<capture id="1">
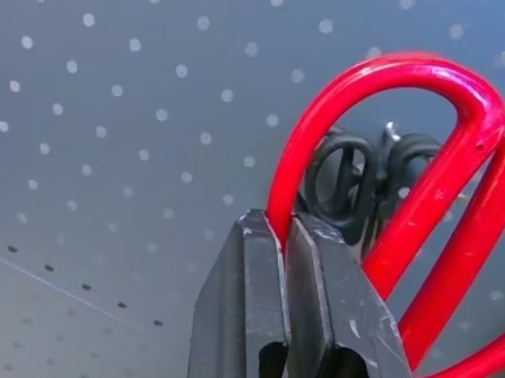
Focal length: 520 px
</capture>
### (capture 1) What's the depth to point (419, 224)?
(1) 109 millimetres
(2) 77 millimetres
1

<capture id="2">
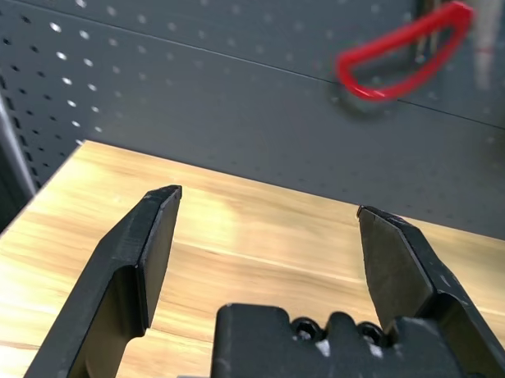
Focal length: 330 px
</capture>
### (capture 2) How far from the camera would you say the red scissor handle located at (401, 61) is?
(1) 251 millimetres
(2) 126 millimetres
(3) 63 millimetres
1

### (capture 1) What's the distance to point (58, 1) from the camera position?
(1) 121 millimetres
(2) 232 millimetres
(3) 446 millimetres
2

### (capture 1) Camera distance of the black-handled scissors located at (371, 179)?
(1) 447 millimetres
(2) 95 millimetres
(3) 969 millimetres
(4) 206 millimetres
4

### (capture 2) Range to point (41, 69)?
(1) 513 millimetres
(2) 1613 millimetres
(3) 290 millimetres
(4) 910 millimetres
3

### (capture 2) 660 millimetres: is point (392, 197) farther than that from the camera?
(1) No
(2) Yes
1

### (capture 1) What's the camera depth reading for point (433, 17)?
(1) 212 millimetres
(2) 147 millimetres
1

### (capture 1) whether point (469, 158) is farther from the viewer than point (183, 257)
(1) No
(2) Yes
1

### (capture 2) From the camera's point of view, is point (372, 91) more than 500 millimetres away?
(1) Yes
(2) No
2

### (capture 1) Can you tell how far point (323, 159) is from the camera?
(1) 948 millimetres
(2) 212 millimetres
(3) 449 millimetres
2

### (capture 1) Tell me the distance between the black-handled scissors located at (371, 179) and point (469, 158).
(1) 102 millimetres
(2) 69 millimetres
1

